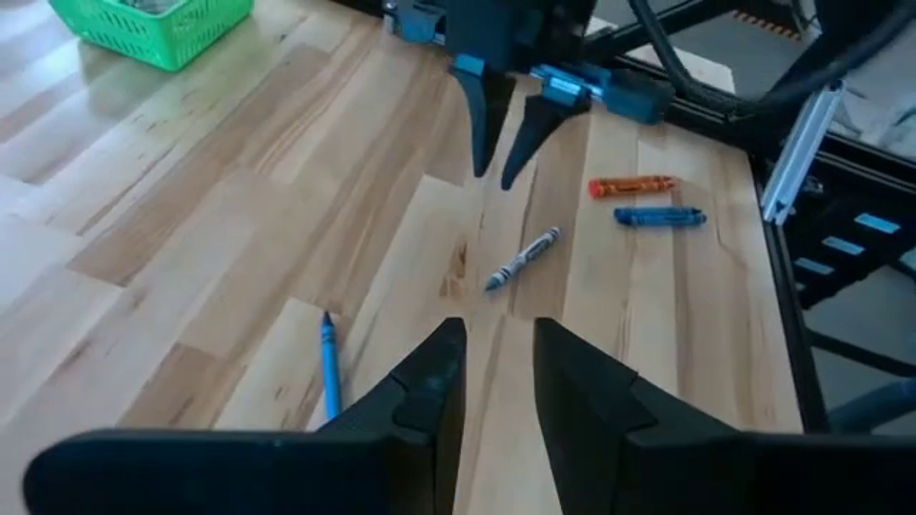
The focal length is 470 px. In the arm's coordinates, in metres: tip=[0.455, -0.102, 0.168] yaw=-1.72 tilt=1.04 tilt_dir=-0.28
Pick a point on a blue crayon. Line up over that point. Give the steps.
Blue crayon: pixel (329, 348)
Where the gripper would land: (406, 500)
Offset right in the image ≈ -0.053 m
Offset up in the image ≈ 0.077 m
Image right, in the arm's axes = (cos(yaw), sin(yaw)) = (cos(-1.72), sin(-1.72)) = (-0.149, -0.989)
Image up, in the arm's axes = (-sin(yaw), cos(yaw)) = (0.989, -0.149)
Move = offset right × image right + offset up × image up = -0.053 × (-0.149, -0.989) + 0.077 × (0.989, -0.149) = (0.084, 0.041) m
Goal = tip + move = (0.455, -0.102) + (0.084, 0.041) = (0.539, -0.061) m
Length of the move = √(0.084² + 0.041²) = 0.093 m
Lined up already (within 0.02 m)? 0.093 ≥ 0.02, so no
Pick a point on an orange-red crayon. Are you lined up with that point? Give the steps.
Orange-red crayon: pixel (653, 183)
Where the gripper would land: (406, 500)
Offset right in the image ≈ 0.207 m
Offset up in the image ≈ 0.275 m
Image right, in the arm's axes = (cos(yaw), sin(yaw)) = (cos(-1.72), sin(-1.72)) = (-0.149, -0.989)
Image up, in the arm's axes = (-sin(yaw), cos(yaw)) = (0.989, -0.149)
Move = offset right × image right + offset up × image up = 0.207 × (-0.149, -0.989) + 0.275 × (0.989, -0.149) = (0.241, -0.246) m
Goal = tip + move = (0.455, -0.102) + (0.241, -0.246) = (0.696, -0.348) m
Length of the move = √(0.241² + (-0.246)²) = 0.344 m
Lined up (within 0.02 m)? 0.344 ≥ 0.02, so no
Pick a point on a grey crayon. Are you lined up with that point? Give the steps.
Grey crayon: pixel (530, 255)
Where the gripper would land: (406, 500)
Offset right in the image ≈ 0.079 m
Offset up in the image ≈ 0.170 m
Image right, in the arm's axes = (cos(yaw), sin(yaw)) = (cos(-1.72), sin(-1.72)) = (-0.149, -0.989)
Image up, in the arm's axes = (-sin(yaw), cos(yaw)) = (0.989, -0.149)
Move = offset right × image right + offset up × image up = 0.079 × (-0.149, -0.989) + 0.170 × (0.989, -0.149) = (0.156, -0.103) m
Goal = tip + move = (0.455, -0.102) + (0.156, -0.103) = (0.611, -0.205) m
Length of the move = √(0.156² + (-0.103)²) = 0.187 m
Lined up (within 0.02 m)? 0.187 ≥ 0.02, so no
